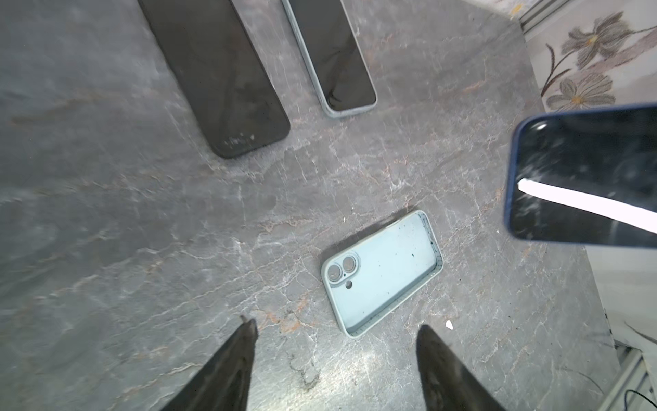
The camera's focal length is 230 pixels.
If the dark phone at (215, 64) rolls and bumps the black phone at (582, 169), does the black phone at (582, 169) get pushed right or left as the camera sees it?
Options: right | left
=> right
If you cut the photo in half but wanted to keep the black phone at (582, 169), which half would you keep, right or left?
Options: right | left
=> right
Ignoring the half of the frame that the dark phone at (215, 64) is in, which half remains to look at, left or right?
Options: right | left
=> right
